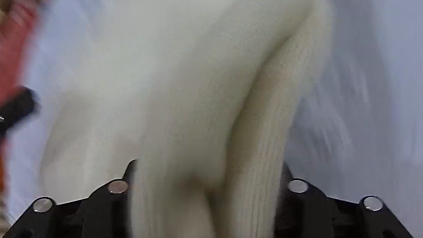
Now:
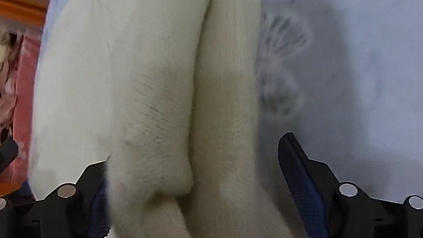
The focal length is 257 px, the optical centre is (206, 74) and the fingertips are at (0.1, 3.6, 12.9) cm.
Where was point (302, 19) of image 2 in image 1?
[357, 69]
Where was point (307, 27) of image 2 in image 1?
[361, 78]
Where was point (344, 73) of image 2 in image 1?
[386, 120]
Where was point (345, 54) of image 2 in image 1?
[390, 104]
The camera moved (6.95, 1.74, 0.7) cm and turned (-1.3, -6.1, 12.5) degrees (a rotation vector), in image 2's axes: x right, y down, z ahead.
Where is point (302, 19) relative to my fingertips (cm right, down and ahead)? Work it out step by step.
Match in image 1: (357, 69)
Lens distortion: too large to triangulate
Depth: about 13.3 cm
Right of the camera: about 5.3 cm
Down from the camera: about -3.1 cm
From the fingertips = (right, down, depth) - fingertips = (5.3, -3.1, 13.3) - (0.1, 3.6, 12.9) = (5.2, -6.7, 0.4) cm
Is that point where the fingertips would close? no
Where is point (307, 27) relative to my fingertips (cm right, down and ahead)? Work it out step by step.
Match in image 1: (361, 78)
Lens distortion: too large to triangulate
Depth: about 13.0 cm
Right of the camera: about 5.5 cm
Down from the camera: about -2.5 cm
From the fingertips = (right, down, depth) - fingertips = (5.5, -2.5, 13.0) - (0.1, 3.6, 12.9) = (5.4, -6.1, 0.1) cm
Is that point where the fingertips would close? no
